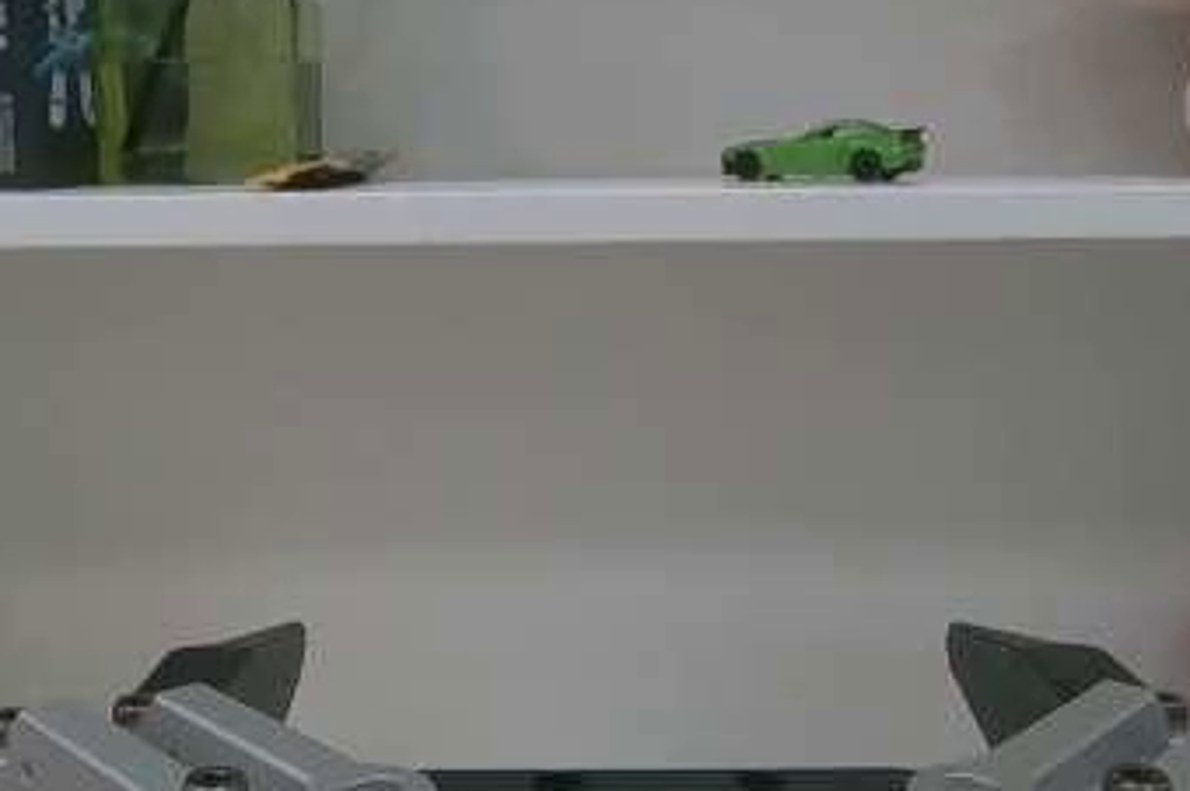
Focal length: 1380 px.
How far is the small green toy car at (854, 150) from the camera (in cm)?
54.3
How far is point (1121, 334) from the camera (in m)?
0.734
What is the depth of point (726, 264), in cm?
72.5
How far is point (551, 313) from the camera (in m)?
0.728
